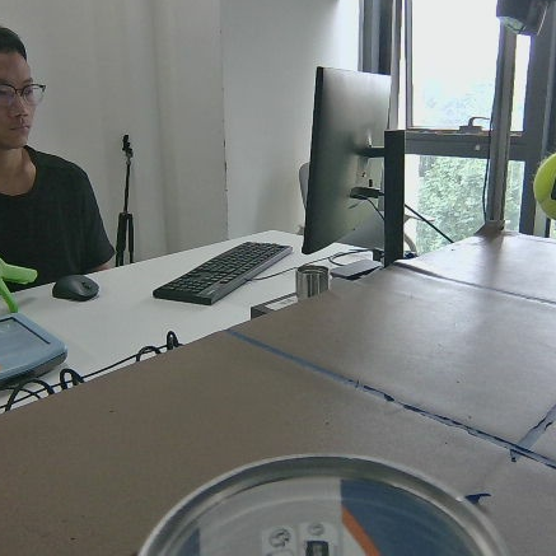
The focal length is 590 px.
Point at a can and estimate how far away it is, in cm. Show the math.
Pixel: (304, 504)
Opposite edges: (176, 505), (473, 505)
Span in the image = 473 - 176 = 297 px
Physical span ≈ 22.9 cm
Depth = focal length * physical span / span in the image = 590 * 22.9 / 297 = 45.5 cm
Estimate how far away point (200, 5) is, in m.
2.25
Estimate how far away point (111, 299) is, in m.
1.21
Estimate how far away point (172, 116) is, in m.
2.46
